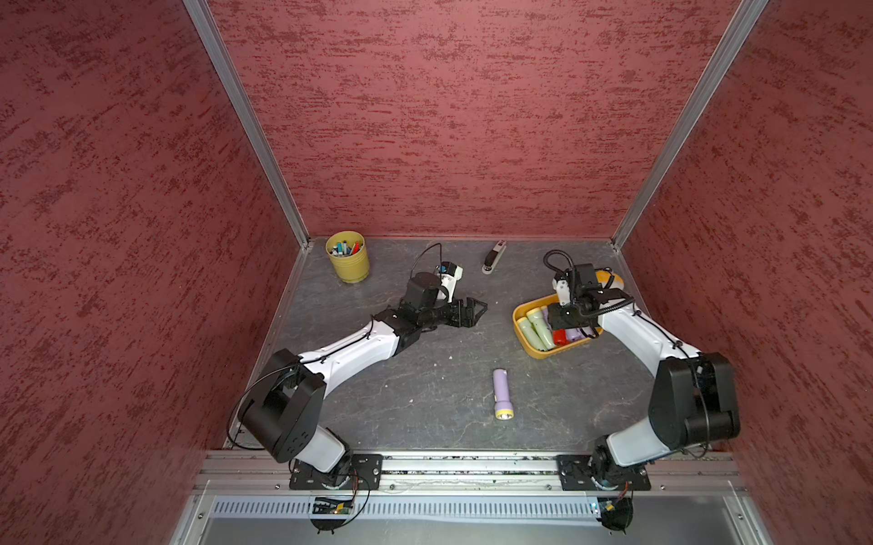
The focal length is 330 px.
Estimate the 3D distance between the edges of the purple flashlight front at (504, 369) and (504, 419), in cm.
12.4
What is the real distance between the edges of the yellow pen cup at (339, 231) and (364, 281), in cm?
17.5
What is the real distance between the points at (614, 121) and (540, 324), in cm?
60.7
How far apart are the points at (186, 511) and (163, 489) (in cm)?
10.3
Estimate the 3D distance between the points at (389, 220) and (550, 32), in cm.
73.3
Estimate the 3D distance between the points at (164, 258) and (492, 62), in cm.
83.5
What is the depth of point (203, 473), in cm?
76.4
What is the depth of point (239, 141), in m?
0.89
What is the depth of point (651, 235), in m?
1.09
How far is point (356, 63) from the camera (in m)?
0.80
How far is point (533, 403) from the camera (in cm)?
86.0
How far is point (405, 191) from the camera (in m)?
1.10
